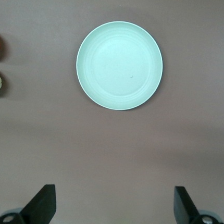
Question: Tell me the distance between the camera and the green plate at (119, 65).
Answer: 21 inches

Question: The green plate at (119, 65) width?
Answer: 9 inches

